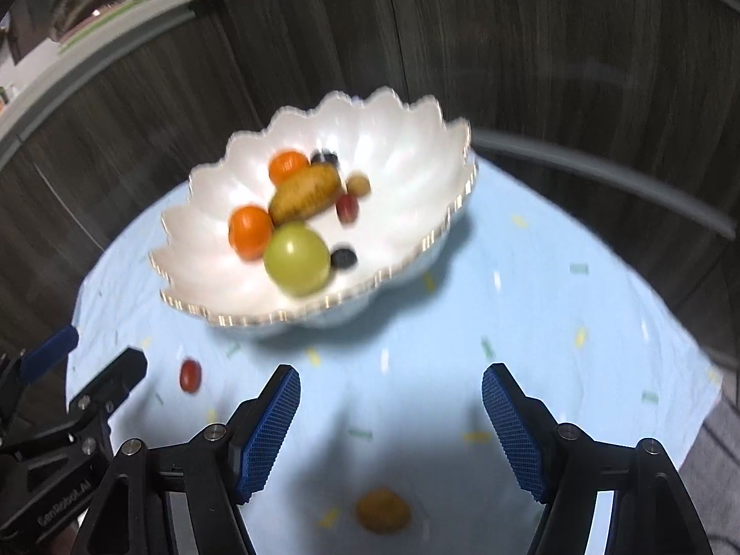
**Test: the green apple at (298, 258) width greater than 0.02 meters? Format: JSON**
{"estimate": true}

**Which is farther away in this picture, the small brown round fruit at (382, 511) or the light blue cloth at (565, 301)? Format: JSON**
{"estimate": "light blue cloth"}

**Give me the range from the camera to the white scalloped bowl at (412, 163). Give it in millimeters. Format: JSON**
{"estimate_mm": 284}

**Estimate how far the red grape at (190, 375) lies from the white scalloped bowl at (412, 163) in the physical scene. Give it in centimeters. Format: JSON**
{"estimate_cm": 27.0}

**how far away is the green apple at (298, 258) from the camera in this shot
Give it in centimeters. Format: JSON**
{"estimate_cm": 20.5}

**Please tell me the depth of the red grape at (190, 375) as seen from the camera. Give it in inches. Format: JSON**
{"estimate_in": 8.1}

